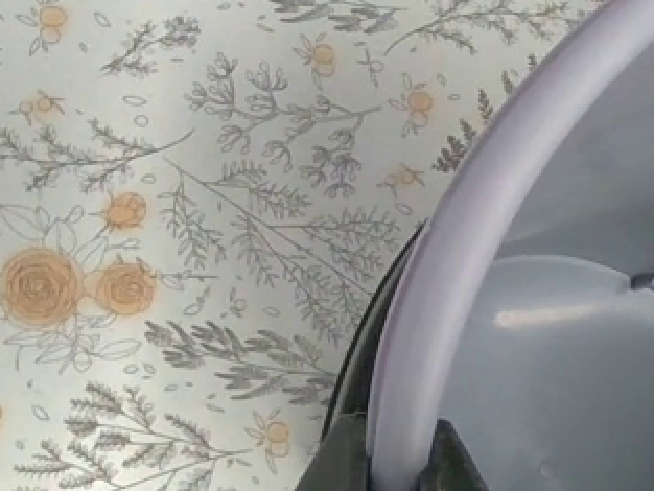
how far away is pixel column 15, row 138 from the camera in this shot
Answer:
about 18.3 inches
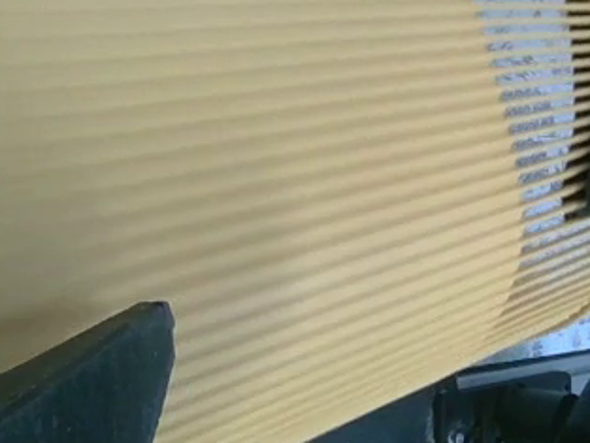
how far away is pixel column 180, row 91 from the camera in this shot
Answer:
about 7.3 inches
